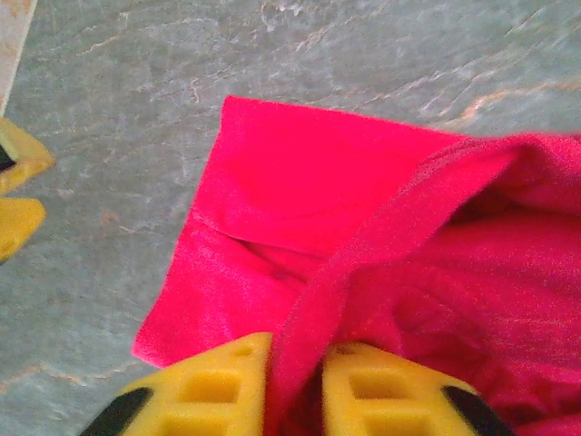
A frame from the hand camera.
Could you estimate how far the surface at (332, 396) is from the camera? Reply in plain English.
About 2.4 inches from the camera.
Estimate depth: the surface at (259, 82). Reply in plain English.
Depth: 11.7 inches.
Identify whichever of the surface at (278, 369) and the surface at (185, 173) lies farther from the camera. Reply in plain English.
The farther one is the surface at (185, 173).
Checking: how far is the surface at (339, 142) from my camera right now? Reply in plain English.
10.3 inches or so.
